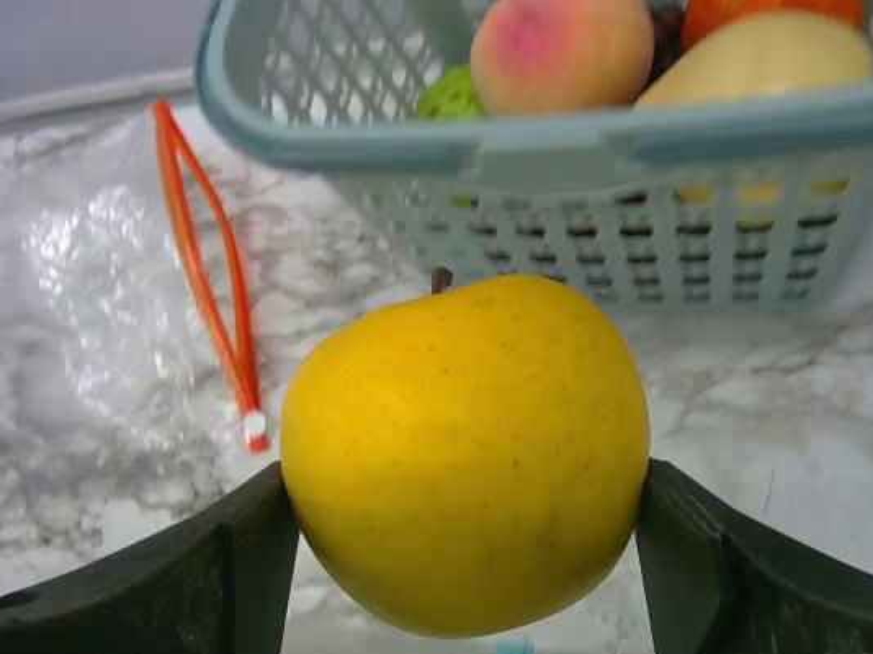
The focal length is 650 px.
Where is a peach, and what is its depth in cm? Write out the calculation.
Location: (546, 54)
Edges: (471, 57), (651, 57)
Size in pixels = 651 − 471 = 180 px
Physical size ≈ 7.9 cm
Distance = focal length × physical size ÷ size in pixels = 650 × 7.9 ÷ 180 = 28.5 cm
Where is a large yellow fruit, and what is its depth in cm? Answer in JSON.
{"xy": [466, 435], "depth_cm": 10.7}
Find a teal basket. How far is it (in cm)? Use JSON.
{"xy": [723, 206], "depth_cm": 23.1}
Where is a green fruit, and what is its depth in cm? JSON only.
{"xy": [452, 97], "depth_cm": 33.3}
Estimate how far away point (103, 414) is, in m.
0.439
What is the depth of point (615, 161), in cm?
19.8
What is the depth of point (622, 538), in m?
0.127
